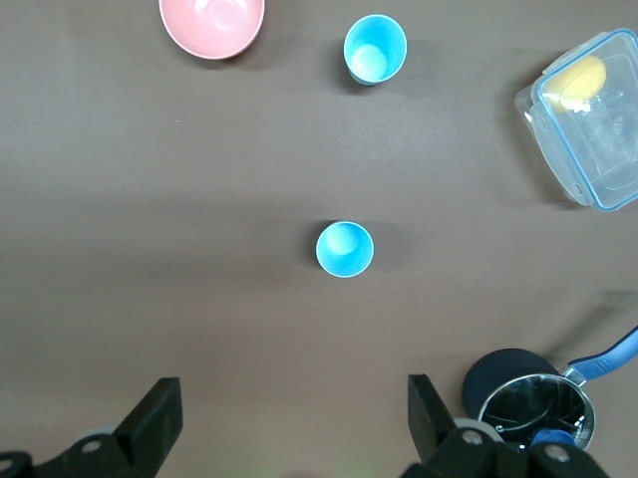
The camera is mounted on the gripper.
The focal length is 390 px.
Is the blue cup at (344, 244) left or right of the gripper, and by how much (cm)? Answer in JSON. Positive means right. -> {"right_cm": 5}
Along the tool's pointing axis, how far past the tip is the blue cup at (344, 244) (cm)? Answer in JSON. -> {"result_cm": 44}
